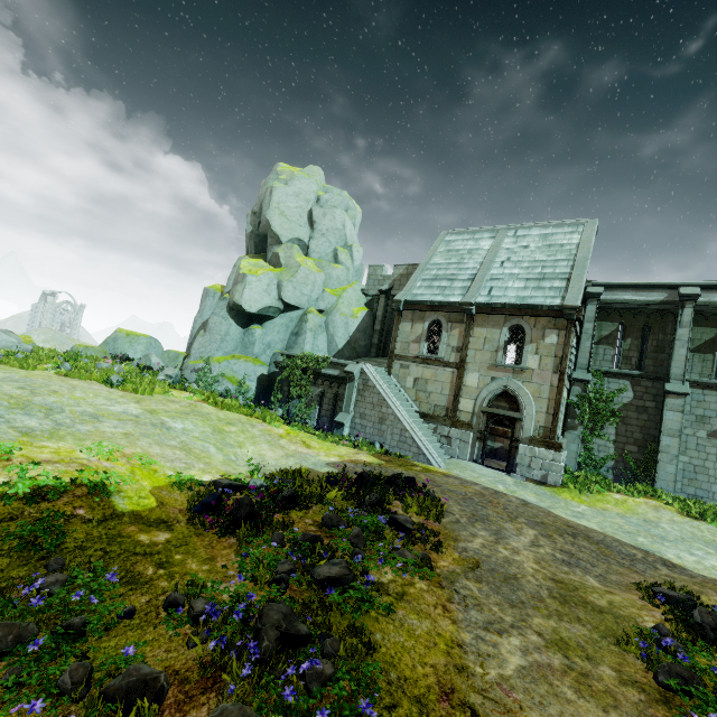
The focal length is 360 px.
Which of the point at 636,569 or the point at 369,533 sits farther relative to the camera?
the point at 636,569

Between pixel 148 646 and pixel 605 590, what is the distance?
7.63 metres

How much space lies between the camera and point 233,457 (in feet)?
36.3

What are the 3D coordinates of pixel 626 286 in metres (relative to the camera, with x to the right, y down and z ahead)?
(13.62, -3.67, 18.20)

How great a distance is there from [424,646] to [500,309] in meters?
14.9

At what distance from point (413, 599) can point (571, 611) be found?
2.71 meters

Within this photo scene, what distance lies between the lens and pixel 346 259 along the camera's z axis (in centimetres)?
2681

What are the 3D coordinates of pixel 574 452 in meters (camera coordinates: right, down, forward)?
(10.68, 4.63, 17.75)

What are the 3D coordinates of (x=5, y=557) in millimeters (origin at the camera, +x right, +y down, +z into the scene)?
(-4283, 2409, 4344)

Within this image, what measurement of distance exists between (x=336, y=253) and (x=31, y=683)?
25.9 metres

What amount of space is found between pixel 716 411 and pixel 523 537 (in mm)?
13803

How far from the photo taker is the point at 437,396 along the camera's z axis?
1803 centimetres

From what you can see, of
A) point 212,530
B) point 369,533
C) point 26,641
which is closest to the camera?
point 26,641

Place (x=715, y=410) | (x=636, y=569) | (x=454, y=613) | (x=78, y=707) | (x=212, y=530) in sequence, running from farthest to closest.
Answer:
1. (x=715, y=410)
2. (x=636, y=569)
3. (x=212, y=530)
4. (x=454, y=613)
5. (x=78, y=707)

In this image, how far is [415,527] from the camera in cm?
807

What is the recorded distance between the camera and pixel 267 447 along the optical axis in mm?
12578

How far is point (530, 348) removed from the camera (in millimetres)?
16016

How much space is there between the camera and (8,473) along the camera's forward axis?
205 inches

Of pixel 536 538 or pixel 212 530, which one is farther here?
pixel 536 538

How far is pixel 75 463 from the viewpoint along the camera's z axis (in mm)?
6656

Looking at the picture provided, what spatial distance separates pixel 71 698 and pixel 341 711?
227 cm

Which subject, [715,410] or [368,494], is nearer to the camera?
[368,494]

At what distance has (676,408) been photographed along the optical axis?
52.8 ft
